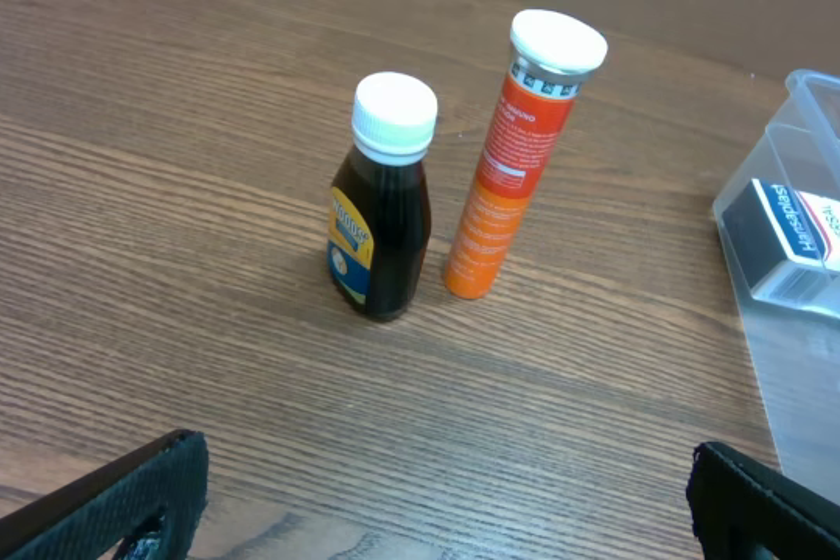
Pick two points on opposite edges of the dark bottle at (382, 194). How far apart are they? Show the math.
True size ≈ 4.0 cm
Edge pixels: (331, 190), (426, 199)
Size in pixels = √((426 − 331)² + (199 − 190)²) = 95 px
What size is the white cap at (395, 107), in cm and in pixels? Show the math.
True size ≈ 3.5 cm
Edge pixels: (388, 164), (400, 73)
Size in pixels = √((400 − 388)² + (164 − 73)²) = 92 px
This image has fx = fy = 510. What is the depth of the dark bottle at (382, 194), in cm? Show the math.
Distance = focal length × true size / size in pixels = 510 × 4.0 / 95 = 21.5 cm
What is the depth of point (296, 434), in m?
0.209
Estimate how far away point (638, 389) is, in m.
0.258
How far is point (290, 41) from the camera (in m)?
0.396
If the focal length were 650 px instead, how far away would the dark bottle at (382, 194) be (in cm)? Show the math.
Distance = focal length × true size / size in pixels = 650 × 4.0 / 95 = 27.4 cm
